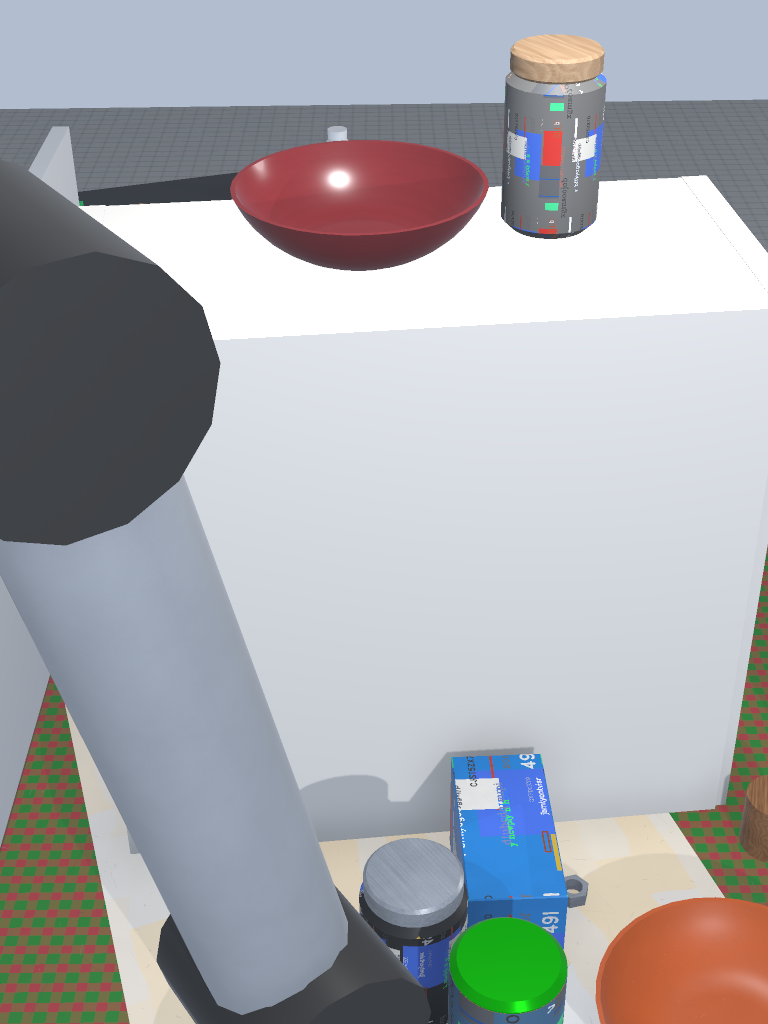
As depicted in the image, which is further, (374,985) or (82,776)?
(82,776)

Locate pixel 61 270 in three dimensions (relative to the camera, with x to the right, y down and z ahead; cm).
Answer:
(-10.2, -7.6, 46.2)

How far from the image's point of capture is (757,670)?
3.962 feet

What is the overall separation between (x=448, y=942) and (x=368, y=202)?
18.64 inches

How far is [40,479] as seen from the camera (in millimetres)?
493

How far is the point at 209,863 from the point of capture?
2.185 feet

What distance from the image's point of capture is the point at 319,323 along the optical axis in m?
0.842

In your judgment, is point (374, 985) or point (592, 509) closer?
point (374, 985)

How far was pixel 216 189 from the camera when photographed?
7.929 feet

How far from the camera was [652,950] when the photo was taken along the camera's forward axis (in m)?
0.945

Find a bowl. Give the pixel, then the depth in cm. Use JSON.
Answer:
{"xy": [359, 201], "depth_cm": 96.9}

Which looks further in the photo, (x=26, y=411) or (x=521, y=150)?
(x=521, y=150)

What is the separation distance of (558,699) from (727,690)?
11.9 cm

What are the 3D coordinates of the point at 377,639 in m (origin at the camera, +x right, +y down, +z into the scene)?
(-0.004, 0.083, 0.957)

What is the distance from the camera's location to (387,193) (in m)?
0.969

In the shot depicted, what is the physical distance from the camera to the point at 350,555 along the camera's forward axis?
3.012 feet

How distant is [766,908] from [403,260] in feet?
1.563

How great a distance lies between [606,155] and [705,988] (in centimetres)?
419.0
